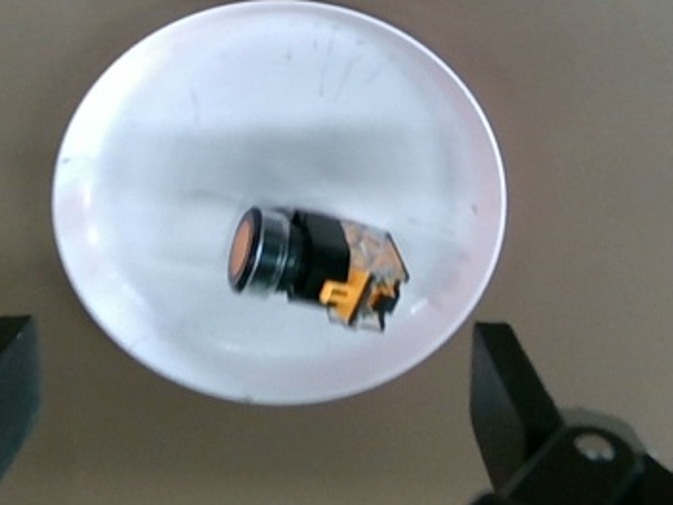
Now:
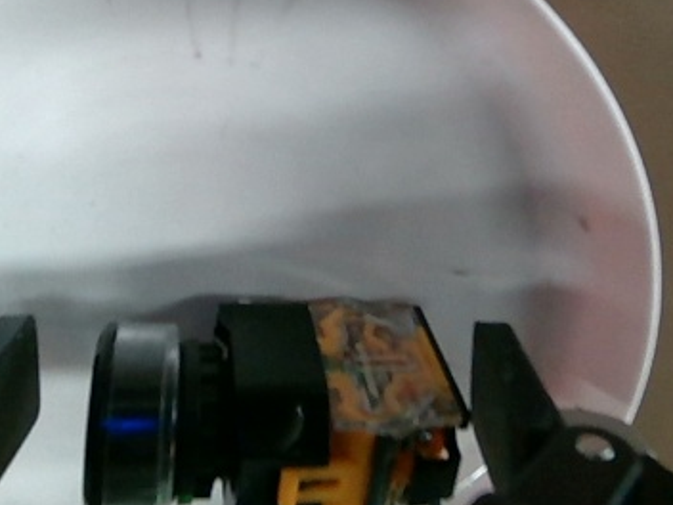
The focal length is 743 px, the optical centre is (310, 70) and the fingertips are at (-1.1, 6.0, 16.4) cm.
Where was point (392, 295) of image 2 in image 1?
[378, 225]
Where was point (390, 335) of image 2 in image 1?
[375, 241]
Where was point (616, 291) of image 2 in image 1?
[480, 244]
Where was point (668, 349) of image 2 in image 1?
[498, 279]
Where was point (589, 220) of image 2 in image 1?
[477, 208]
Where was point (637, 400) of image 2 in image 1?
[477, 298]
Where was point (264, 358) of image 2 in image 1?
[324, 236]
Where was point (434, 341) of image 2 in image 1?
[395, 247]
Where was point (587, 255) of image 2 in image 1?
[472, 226]
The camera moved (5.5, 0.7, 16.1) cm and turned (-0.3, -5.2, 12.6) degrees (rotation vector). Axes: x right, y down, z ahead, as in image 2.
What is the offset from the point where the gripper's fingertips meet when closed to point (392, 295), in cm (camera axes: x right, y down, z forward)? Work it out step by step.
Same point in image 1: (378, 225)
Lens distortion: small
Without the rotation = (378, 225) rotated by (0.3, 5.2, -12.6) degrees = (479, 197)
Disparity in y = 197 - 295 = -98 px
Pixels from centre = 197 - 70 = 127 px
Depth = (focal length * move down - pixels from centre * move ahead) / disparity = (743 * 0.7 - 127 * 16.1) / (-98) = (520.1 - 2044.7) / (-98) = -1524.6 / (-98) = 15.6 cm
Right of the camera = (x - centre x) * depth / focal length = (392 - 310) * 15.6 / 743 = 1.7 cm
Down from the camera = (y - centre y) * depth / focal length = (295 - 70) * 15.6 / 743 = 4.7 cm
Offset = (right, down, depth) - fingertips = (1.7, 4.7, 15.6) - (-1.1, 6.0, 16.4) = (2.8, -1.3, -0.8) cm
Between the fingers? maybe
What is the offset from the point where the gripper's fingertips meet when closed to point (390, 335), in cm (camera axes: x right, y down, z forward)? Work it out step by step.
Same point in image 1: (375, 241)
Lens distortion: small
Without the rotation = (375, 241) rotated by (0.3, 5.2, -12.6) degrees = (479, 213)
Disparity in y = 213 - 335 = -122 px
Pixels from centre = 213 - 70 = 143 px
Depth = (focal length * move down - pixels from centre * move ahead) / disparity = (743 * 0.7 - 143 * 16.1) / (-122) = (520.1 - 2302.3) / (-122) = -1782.2 / (-122) = 14.6 cm
Right of the camera = (x - centre x) * depth / focal length = (390 - 310) * 14.6 / 743 = 1.6 cm
Down from the camera = (y - centre y) * depth / focal length = (335 - 70) * 14.6 / 743 = 5.2 cm
Offset = (right, down, depth) - fingertips = (1.6, 5.2, 14.6) - (-1.1, 6.0, 16.4) = (2.7, -0.8, -1.8) cm
Between the fingers? maybe
